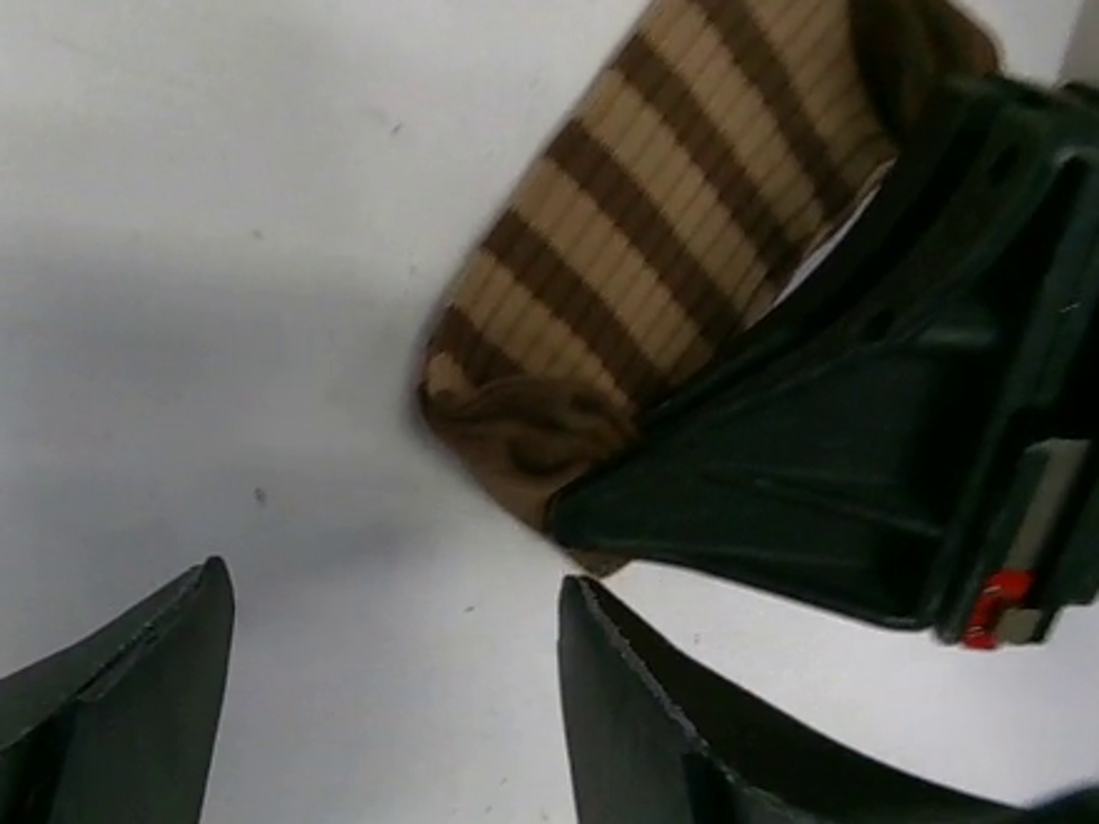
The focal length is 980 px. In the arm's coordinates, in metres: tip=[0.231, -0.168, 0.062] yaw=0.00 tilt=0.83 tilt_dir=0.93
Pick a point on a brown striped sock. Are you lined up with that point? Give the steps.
Brown striped sock: at (725, 138)
Going straight down, the gripper lands at: (247, 503)
Gap right in the image ≈ 0.120 m
Gap up in the image ≈ 0.075 m
Image right, in the arm's axes = (cos(yaw), sin(yaw)) = (cos(0.00), sin(0.00)) = (1.000, 0.000)
Image up, in the arm's axes = (-sin(yaw), cos(yaw)) = (0.000, 1.000)
Move = gap right · image right + gap up · image up = 0.120 · (1.000, 0.000) + 0.075 · (0.000, 1.000) = (0.120, 0.075) m
New position = tip + move = (0.231, -0.168) + (0.120, 0.075) = (0.351, -0.093) m
Length of the move = √(0.120² + 0.075²) = 0.142 m
Lined up (within 0.02 m)? 0.142 ≥ 0.02, so no
